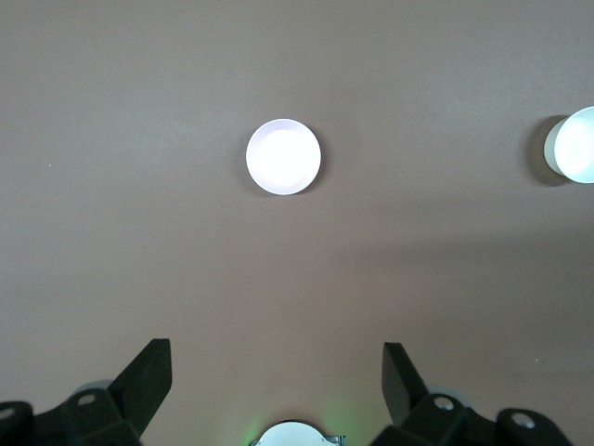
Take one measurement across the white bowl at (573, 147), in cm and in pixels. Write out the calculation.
True span ≈ 9.7 cm
Edges: (568, 117), (568, 178)
Apparent span = 178 − 117 = 61 px
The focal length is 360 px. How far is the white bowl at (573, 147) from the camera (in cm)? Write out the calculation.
Depth = focal length × true span ÷ apparent span = 360 × 9.7 ÷ 61 = 57.2 cm
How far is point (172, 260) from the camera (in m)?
0.652
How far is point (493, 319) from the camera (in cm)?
66.1
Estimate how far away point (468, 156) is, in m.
0.612
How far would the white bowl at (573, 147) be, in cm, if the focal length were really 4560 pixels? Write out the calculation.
Depth = focal length × true span ÷ apparent span = 4560 × 9.7 ÷ 61 = 725.1 cm
